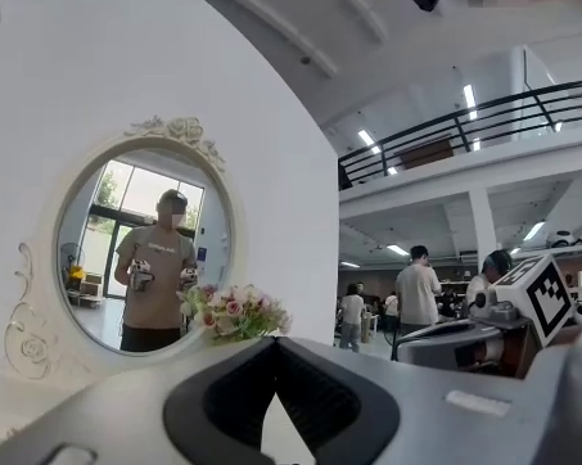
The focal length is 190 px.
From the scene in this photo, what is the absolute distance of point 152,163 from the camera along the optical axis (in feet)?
1.42

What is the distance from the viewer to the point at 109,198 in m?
0.35

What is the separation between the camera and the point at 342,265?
5.32 metres

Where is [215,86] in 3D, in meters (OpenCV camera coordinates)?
(-0.257, -0.530, 0.578)

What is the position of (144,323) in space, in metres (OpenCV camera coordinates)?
(-0.351, 0.216, 0.361)

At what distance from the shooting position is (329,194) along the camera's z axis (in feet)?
3.50

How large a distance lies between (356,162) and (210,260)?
3.96 metres

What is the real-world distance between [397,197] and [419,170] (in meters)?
0.51

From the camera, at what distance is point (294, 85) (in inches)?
172.08

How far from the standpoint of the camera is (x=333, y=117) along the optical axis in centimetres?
443.4

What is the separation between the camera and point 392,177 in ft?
9.42

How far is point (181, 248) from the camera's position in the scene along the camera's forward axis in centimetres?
46.5

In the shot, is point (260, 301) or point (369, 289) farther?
point (369, 289)

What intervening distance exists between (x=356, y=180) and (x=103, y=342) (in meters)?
4.09

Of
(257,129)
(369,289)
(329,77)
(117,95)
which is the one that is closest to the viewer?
(117,95)

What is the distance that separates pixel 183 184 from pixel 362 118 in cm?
563.9

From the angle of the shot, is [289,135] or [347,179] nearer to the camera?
[289,135]

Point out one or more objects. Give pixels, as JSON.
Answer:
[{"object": "mirror", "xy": [148, 249]}]
